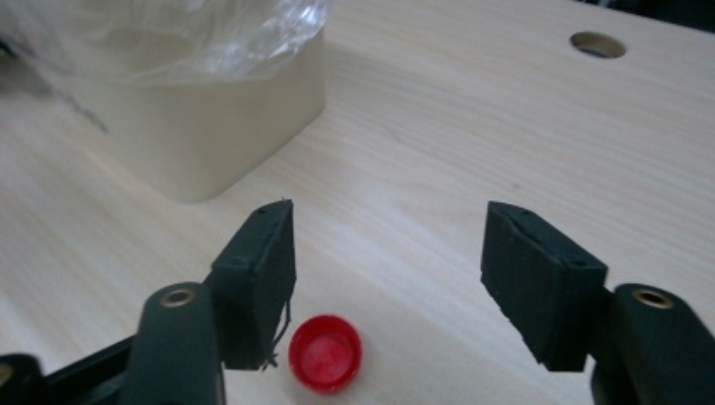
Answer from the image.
Input: Looking at the picture, what's the actual width of the cap at (326,353), in cm? Roughly is fine.
Output: ~3cm.
Input: At what distance from the camera does the cap at (326,353) appear, in cm? Roughly is fine.
Output: ~17cm.
